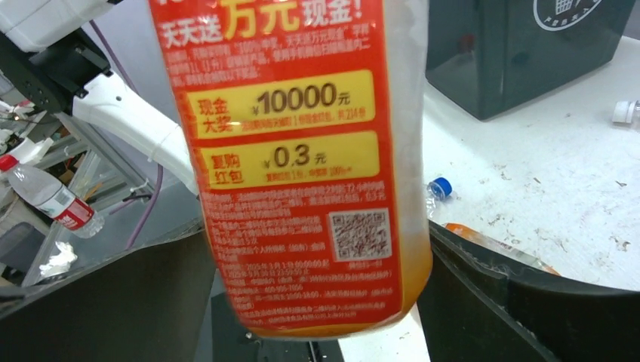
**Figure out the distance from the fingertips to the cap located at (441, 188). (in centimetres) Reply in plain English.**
Right now, the cap located at (441, 188) is 38.3 cm from the gripper tips.

